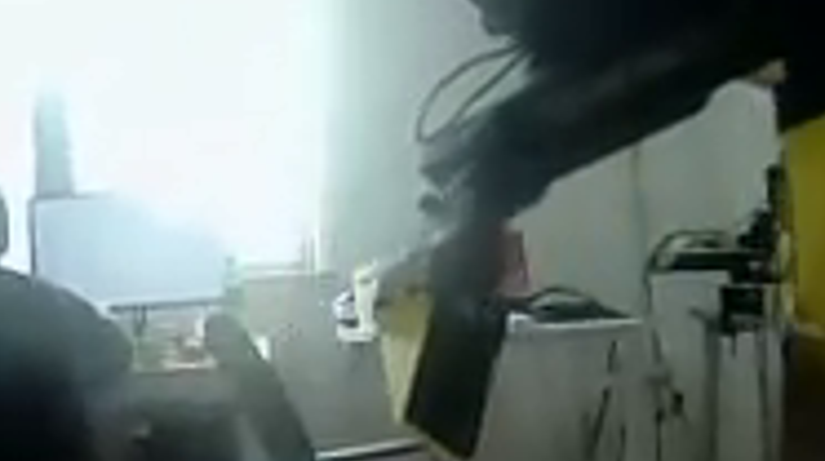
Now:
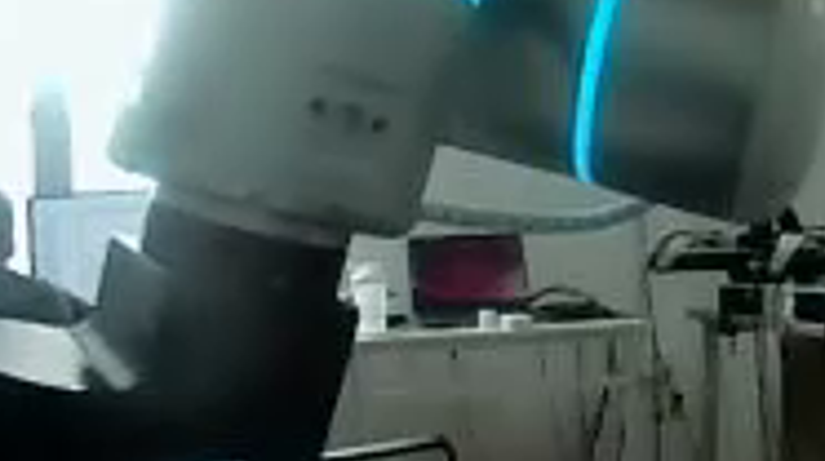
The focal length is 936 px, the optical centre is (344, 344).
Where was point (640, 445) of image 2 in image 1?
[641, 445]
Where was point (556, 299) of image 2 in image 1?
[557, 299]
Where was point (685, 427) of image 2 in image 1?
[685, 427]
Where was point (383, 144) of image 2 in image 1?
moved
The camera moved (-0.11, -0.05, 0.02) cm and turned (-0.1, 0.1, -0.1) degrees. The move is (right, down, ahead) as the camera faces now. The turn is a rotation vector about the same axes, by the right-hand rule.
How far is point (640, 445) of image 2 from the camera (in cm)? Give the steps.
In image 1: (641, 445)
Lens distortion: too large to triangulate
Depth: about 280.4 cm
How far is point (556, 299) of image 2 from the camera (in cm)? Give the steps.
In image 1: (557, 299)
Lens distortion: small
Without the rotation = (557, 299) rotated by (0.1, -0.1, 0.1) degrees = (555, 298)
Parallax in x = 555 - 556 = -1 px, too small to triangulate
Depth: about 274.0 cm
